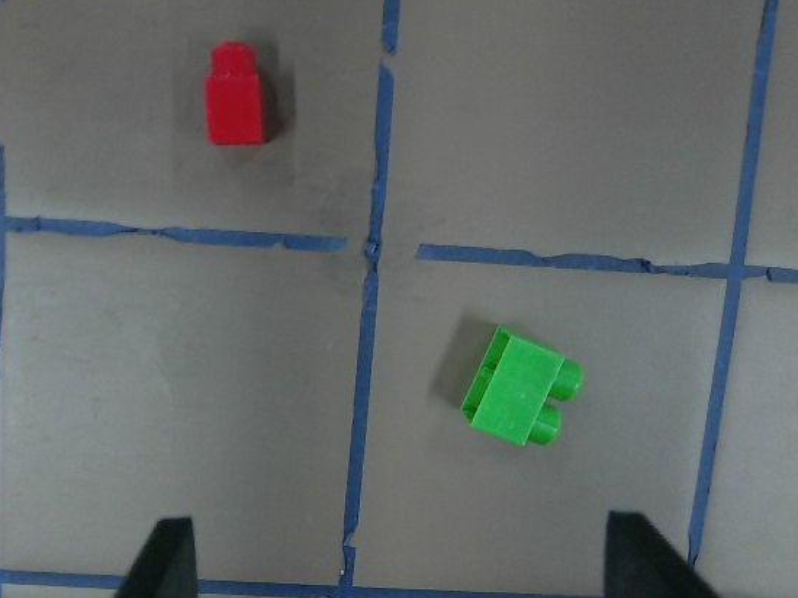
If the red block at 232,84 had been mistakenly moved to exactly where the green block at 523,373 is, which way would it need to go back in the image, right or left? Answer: left
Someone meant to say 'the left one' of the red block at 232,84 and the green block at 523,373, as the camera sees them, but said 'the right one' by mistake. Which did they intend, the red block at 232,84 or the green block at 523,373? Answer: the red block
